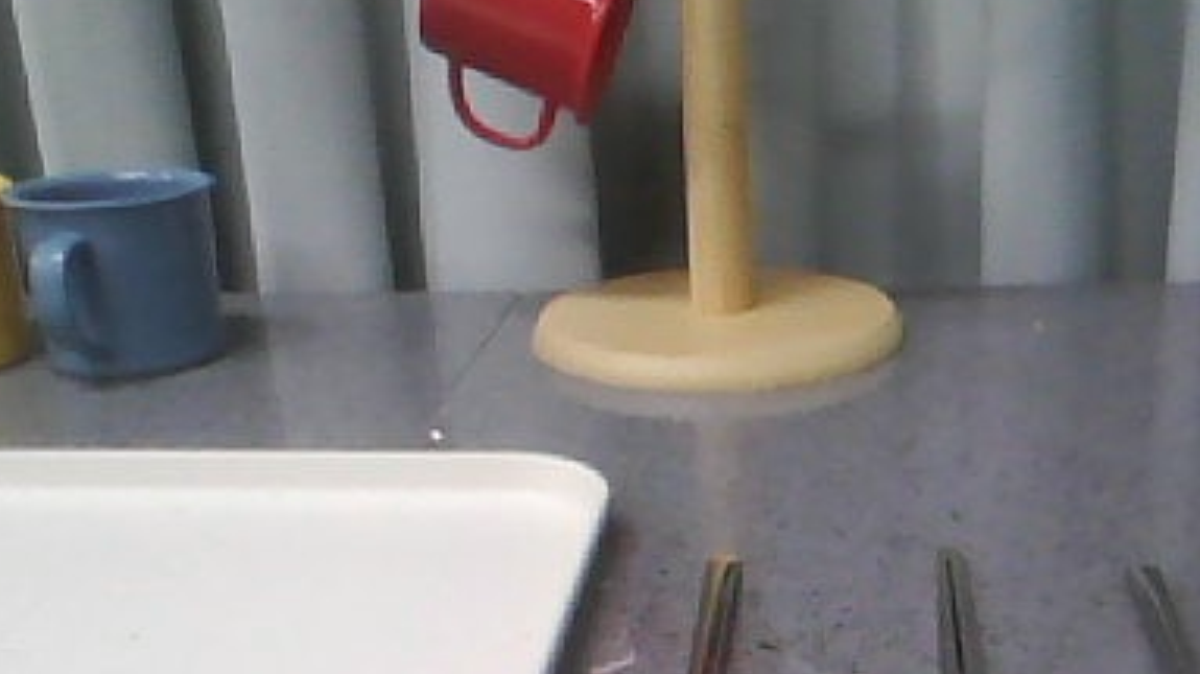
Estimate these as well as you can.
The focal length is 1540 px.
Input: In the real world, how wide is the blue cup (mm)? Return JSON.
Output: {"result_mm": 71}
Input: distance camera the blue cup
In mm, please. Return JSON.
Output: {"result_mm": 569}
